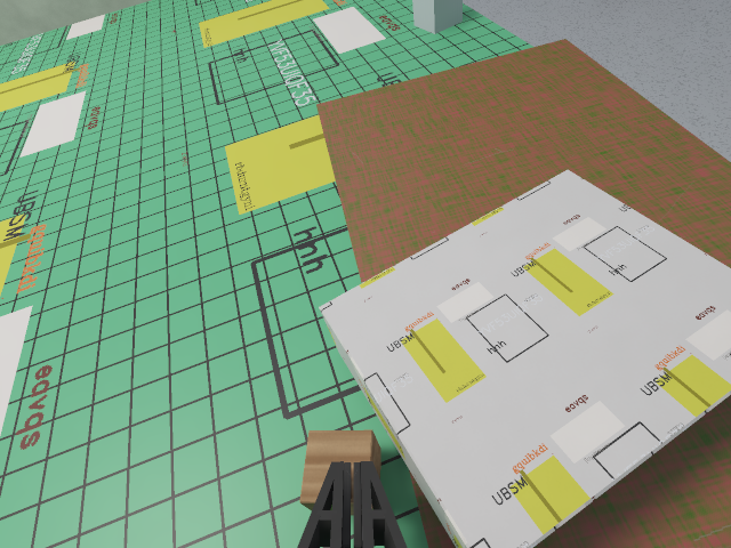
Question: How far away from the viewer does the cube at x=436, y=14 sit?
Answer: 39.7 cm

Question: I'd like the distance from the camera to the block at x=335, y=450.
Answer: 15.2 cm

Question: Which is nearest the camera out of the box at x=537, y=356 and the point at x=545, y=3?
Answer: the box at x=537, y=356

Question: Is the point at x=621, y=118 less than 50 cm away from where the picture was taken?
Answer: yes

Question: Tell me how far into the scene the point at x=77, y=531 sits, measured from the camera.
Answer: 17.2 cm

Question: Answer this for the image: the point at x=130, y=234 closer to the camera than the point at x=191, y=480?
Answer: no

Question: Q: distance between the box at x=537, y=356 and the block at x=335, y=450?
Answer: 7.9 cm

